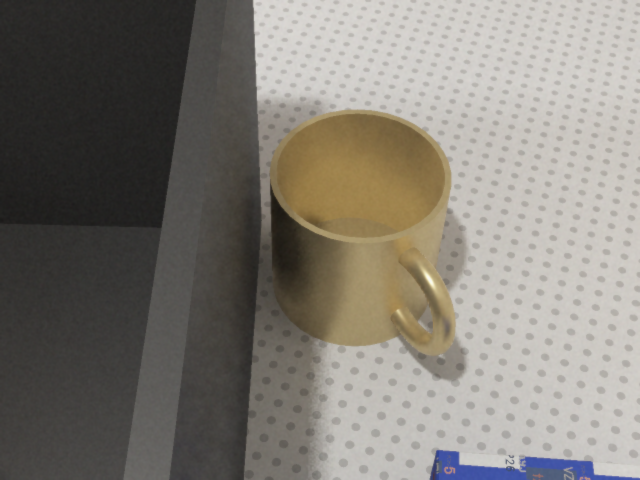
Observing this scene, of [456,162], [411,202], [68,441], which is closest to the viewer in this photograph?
[68,441]

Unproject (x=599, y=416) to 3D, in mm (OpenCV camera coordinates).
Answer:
(131, 83, 461)

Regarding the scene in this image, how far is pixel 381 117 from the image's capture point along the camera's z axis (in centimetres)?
47.0

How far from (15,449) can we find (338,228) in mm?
195

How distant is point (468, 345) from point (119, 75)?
210mm

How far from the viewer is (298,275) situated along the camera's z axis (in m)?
0.456

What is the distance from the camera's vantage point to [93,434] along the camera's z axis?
44.7 centimetres

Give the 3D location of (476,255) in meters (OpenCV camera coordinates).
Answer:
(0.083, 0.008, 0.520)

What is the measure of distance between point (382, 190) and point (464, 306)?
72 mm

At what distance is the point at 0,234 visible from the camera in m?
0.518

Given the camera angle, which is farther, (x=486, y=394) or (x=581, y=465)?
(x=486, y=394)

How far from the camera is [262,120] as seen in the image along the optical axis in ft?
1.905

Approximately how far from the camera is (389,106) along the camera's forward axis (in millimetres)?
591

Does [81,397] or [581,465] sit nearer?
[581,465]

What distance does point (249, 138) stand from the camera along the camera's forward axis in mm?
417

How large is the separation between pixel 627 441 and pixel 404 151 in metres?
0.171

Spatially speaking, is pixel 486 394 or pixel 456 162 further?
pixel 456 162

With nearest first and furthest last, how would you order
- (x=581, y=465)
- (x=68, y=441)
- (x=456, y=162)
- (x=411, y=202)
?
1. (x=581, y=465)
2. (x=68, y=441)
3. (x=411, y=202)
4. (x=456, y=162)

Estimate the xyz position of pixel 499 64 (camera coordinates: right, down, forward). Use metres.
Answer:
(0.112, -0.110, 0.617)

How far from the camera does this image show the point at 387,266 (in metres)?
0.436

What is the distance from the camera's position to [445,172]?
17.61 inches

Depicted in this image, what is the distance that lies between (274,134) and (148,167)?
10.7 centimetres

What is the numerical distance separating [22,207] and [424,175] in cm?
20.9
